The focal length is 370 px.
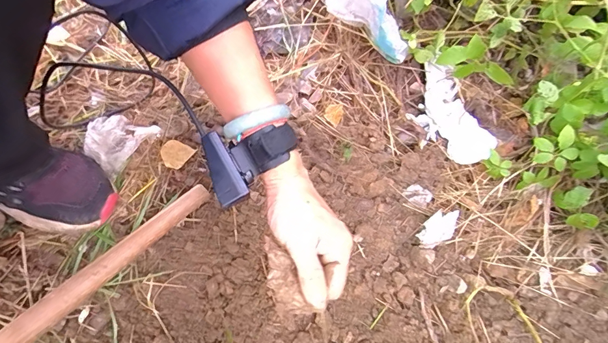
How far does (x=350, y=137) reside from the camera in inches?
22.62

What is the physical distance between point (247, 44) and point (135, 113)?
254mm

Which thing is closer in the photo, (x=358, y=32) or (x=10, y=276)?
(x=10, y=276)

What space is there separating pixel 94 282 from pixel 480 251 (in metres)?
0.502

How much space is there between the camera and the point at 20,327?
364mm

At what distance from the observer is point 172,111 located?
50.3 cm

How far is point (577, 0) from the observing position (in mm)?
519

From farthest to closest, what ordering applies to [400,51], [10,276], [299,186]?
[400,51] → [10,276] → [299,186]

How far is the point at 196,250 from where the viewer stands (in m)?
0.478

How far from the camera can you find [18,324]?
36.4cm

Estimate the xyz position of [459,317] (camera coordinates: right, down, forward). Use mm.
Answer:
(203, 190, 481)

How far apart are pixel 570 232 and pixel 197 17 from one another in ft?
1.825

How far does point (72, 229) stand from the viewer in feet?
1.406

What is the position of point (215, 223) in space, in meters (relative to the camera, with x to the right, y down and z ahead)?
(-0.118, 0.070, 0.489)

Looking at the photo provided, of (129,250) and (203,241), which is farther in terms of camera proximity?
(203,241)

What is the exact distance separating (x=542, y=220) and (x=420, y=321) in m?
0.230

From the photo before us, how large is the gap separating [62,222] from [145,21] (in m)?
0.261

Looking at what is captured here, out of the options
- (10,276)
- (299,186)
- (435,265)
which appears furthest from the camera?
(435,265)

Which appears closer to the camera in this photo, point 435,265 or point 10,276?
point 10,276

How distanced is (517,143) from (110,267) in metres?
0.577

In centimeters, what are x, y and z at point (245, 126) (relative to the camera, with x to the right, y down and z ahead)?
(-5.1, -3.9, 32.0)

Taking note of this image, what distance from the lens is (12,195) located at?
409 mm

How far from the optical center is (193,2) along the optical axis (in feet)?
0.946
